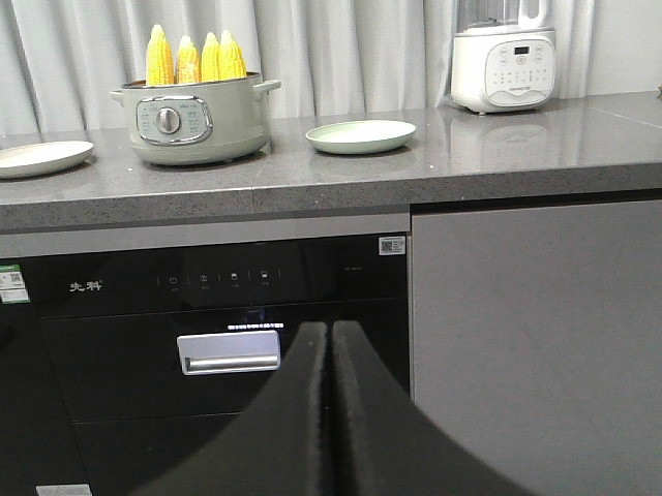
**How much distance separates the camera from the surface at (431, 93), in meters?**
About 1.313 m.

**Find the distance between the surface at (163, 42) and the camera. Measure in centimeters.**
About 93.1 cm.

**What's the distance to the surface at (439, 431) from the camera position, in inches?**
About 3.0 in.

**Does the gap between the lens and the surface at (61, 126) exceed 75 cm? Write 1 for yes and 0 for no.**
1

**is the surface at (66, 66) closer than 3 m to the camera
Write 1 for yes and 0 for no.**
1

